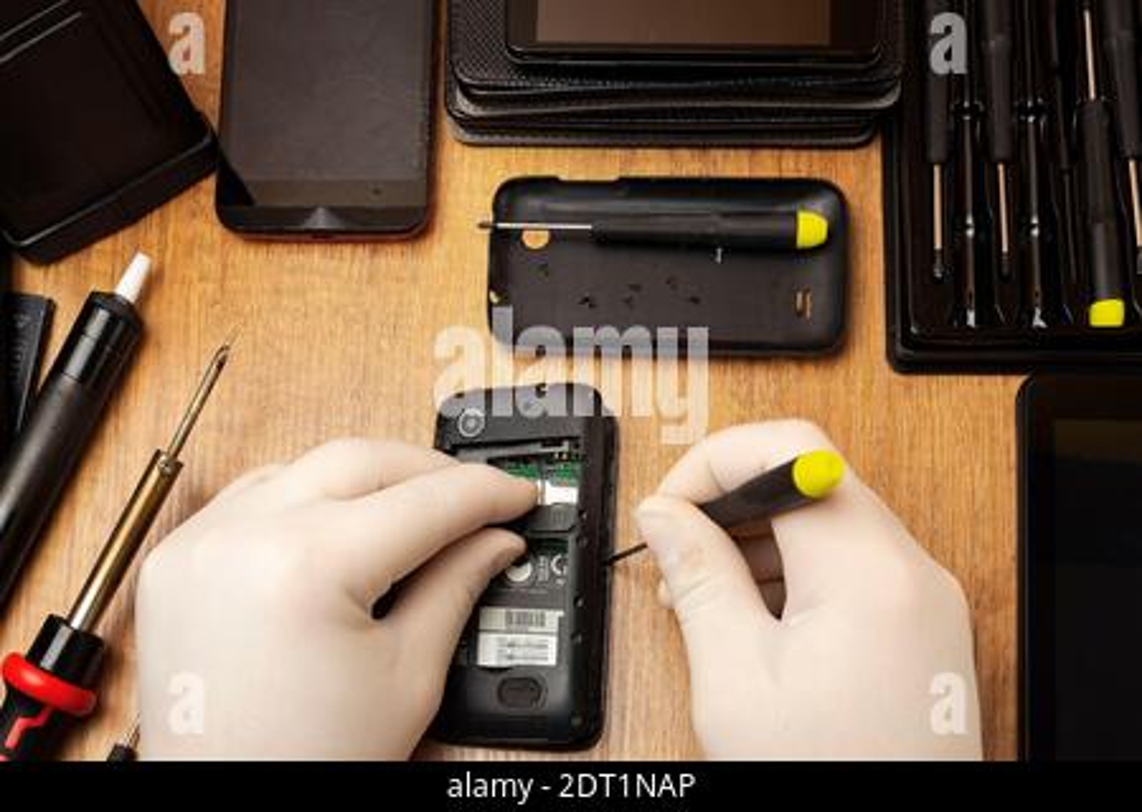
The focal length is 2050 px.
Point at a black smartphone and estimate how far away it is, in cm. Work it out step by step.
Pixel: (546, 587)
Edge pixels: (529, 747), (546, 386)
Size in the image = √((546 - 529)² + (747 - 386)²) = 361 px
Actual size ≈ 12.1 cm
Depth = focal length × actual size / size in the image = 2050 × 12.1 / 361 = 68.7 cm
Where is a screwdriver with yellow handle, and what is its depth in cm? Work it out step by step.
Pixel: (696, 229)
Edge pixels: (480, 227), (828, 232)
Size in the image = √((828 - 480)² + (232 - 227)²) = 348 px
Actual size ≈ 12.1 cm
Depth = focal length × actual size / size in the image = 2050 × 12.1 / 348 = 71.3 cm
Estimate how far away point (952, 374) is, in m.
0.713
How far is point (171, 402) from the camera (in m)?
0.719
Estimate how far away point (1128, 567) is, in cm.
65.8
